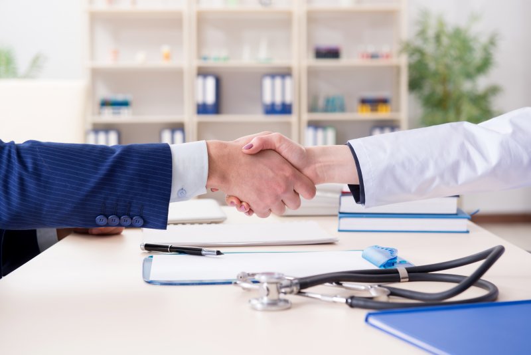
**Report the depth value at the white coat cuff located at [364, 170]. Use centimeters. Round it. Format: JSON**
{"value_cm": 121}

**Checking: how far is the clipboard located at [247, 264] from my camera right now? Use centimeters. Round it. Format: JSON**
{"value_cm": 116}

**Identify whichever of the blue book located at [403, 222] and the white shirt cuff located at [188, 170] lies farther from the camera. Format: JSON**
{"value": "blue book"}

